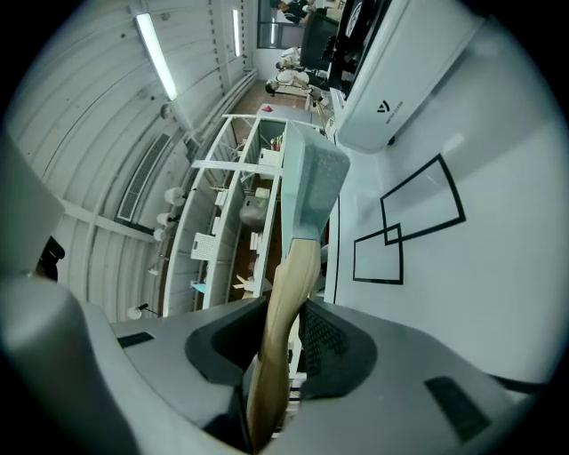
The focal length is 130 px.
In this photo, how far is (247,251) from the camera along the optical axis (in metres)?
1.694

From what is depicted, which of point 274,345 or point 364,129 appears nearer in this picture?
point 274,345

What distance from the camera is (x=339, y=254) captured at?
267mm

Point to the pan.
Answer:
(311,182)

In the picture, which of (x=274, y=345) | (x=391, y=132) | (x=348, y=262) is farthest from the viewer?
(x=348, y=262)

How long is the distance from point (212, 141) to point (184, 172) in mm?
934

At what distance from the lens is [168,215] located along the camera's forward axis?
45.61 inches

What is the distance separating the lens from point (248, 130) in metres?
2.252

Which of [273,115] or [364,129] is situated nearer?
[364,129]

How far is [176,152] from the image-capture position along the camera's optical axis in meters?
1.444

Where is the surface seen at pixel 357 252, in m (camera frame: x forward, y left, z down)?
(0.200, -0.118, 0.034)

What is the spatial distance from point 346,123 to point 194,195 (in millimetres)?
1505

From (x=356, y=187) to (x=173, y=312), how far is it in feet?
5.616

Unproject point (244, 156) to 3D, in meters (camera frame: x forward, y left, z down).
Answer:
(1.330, 0.442, -0.828)

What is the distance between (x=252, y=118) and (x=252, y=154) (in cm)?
52.8

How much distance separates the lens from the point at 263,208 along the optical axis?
4.091 feet

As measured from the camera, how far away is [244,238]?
5.671ft

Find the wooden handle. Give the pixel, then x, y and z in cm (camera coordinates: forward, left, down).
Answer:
[287,292], at (9.2, -0.2, 4.4)

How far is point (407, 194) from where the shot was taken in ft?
0.366
